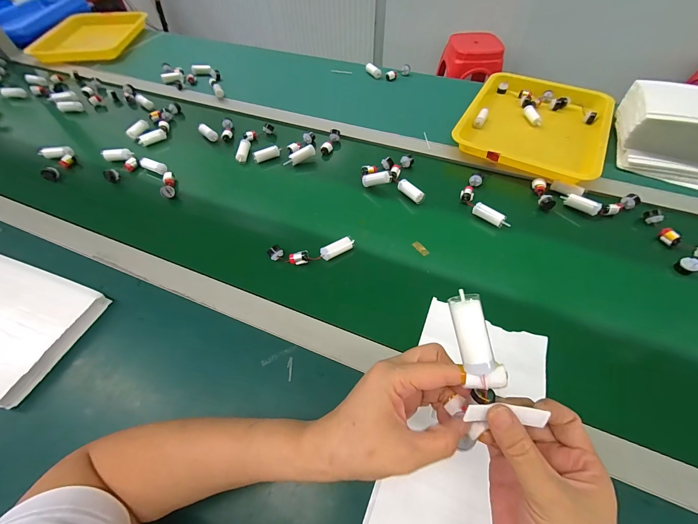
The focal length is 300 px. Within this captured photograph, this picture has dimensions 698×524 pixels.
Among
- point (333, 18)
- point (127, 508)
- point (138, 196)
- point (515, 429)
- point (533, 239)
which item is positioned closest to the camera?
point (515, 429)

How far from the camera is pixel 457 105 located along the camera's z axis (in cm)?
88.8

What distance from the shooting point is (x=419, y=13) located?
1.85 meters

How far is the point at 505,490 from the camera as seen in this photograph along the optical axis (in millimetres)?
227

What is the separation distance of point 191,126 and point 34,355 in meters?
0.55

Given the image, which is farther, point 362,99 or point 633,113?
point 362,99

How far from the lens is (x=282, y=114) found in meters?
0.68

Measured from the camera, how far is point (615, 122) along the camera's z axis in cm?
61.4

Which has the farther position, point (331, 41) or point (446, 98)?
point (331, 41)

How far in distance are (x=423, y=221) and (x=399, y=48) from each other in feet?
6.49

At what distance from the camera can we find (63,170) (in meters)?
0.59

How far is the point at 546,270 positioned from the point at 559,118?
0.36m

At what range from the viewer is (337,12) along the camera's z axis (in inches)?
78.98

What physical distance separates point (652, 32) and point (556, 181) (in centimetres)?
212.5

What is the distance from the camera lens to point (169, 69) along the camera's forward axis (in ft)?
2.61

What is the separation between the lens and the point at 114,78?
787mm

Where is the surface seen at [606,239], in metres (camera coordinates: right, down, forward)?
(0.429, -0.038, 0.494)

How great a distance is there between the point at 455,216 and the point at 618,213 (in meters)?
0.28

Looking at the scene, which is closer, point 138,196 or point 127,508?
point 127,508

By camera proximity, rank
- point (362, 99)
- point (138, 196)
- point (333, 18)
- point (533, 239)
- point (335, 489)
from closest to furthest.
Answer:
point (335, 489) → point (533, 239) → point (138, 196) → point (362, 99) → point (333, 18)

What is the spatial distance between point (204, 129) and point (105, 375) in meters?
0.51

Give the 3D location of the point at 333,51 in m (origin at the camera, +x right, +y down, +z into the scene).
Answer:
(-0.115, -1.521, 2.140)

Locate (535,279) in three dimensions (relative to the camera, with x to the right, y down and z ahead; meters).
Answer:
(0.321, 0.030, 0.508)
